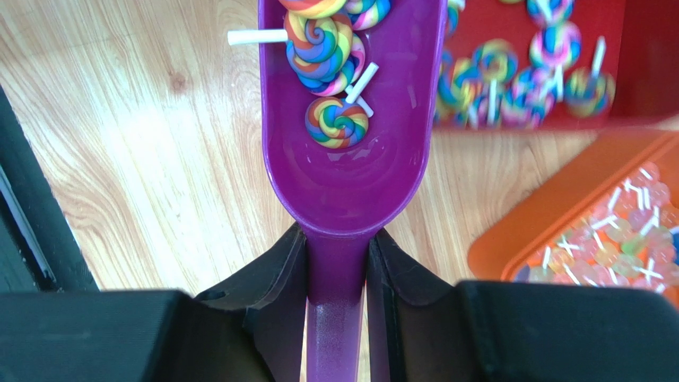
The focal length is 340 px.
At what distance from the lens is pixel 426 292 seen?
75 mm

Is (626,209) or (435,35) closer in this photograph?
(435,35)

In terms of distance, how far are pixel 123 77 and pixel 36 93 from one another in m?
0.06

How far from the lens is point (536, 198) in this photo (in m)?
0.29

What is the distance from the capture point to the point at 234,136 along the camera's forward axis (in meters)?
0.26

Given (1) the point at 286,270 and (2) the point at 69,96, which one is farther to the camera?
(2) the point at 69,96

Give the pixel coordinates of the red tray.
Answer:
[637, 48]

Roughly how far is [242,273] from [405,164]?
0.06 m

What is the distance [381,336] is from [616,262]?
1.136ft

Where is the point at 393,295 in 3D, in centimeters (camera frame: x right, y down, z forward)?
(1.2, 2.2, 7.2)

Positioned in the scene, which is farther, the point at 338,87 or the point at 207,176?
the point at 207,176

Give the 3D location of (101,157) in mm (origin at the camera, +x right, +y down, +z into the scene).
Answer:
(-176, -24, 256)

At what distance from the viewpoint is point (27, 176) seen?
0.26 m

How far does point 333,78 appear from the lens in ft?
0.37

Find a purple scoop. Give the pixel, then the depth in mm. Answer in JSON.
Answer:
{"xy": [350, 171], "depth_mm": 118}

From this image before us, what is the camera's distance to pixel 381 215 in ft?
0.36

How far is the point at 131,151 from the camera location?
25.7 centimetres

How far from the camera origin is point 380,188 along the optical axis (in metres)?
0.11

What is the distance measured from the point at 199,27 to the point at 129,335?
26.5cm
